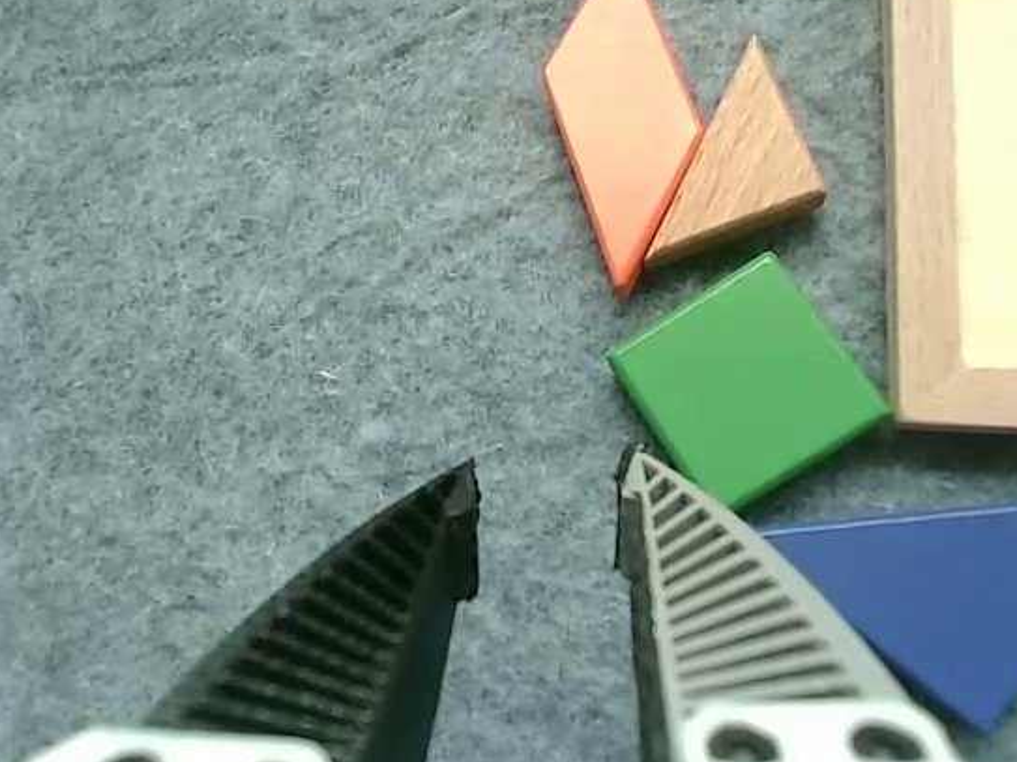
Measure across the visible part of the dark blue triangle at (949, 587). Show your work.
Real size ≈ 3.1 cm
Opposite edges: (942, 513), (962, 720)
Apparent size = √((962 − 942)² + (720 − 513)²) = 208 px
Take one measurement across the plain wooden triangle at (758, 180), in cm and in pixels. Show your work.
Real size ≈ 2.3 cm
Opposite edges: (697, 151), (813, 207)
Apparent size = √((813 − 697)² + (207 − 151)²) = 129 px
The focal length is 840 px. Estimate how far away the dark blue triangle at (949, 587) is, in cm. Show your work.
Distance = focal length × real size ÷ apparent size = 840 × 3.1 ÷ 208 = 12.5 cm
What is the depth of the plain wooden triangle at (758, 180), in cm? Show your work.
Distance = focal length × real size ÷ apparent size = 840 × 2.3 ÷ 129 = 15.0 cm
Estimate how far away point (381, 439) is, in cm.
16.8
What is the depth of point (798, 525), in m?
0.14
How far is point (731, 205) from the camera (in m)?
0.15
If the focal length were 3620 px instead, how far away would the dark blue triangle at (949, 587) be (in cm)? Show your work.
Distance = focal length × real size ÷ apparent size = 3620 × 3.1 ÷ 208 = 54.0 cm
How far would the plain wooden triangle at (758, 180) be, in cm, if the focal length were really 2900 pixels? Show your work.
Distance = focal length × real size ÷ apparent size = 2900 × 2.3 ÷ 129 = 51.7 cm
